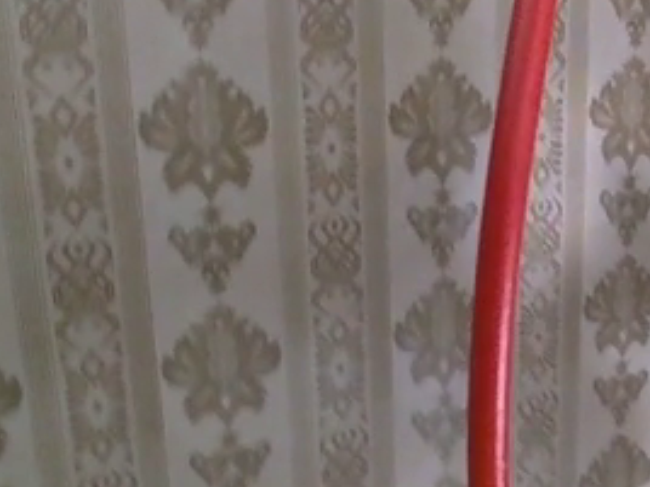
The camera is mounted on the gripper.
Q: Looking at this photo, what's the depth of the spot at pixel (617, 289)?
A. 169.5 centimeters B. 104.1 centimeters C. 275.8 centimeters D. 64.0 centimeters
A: D
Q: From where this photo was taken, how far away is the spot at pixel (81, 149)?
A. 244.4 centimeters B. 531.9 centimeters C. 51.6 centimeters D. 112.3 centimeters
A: C
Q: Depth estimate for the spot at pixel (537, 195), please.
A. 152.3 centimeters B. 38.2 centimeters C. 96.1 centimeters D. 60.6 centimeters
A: D
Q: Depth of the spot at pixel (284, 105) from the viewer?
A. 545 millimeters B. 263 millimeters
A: A
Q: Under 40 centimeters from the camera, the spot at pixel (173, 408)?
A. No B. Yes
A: A
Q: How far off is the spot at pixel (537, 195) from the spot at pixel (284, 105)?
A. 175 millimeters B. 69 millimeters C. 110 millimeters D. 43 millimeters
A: A
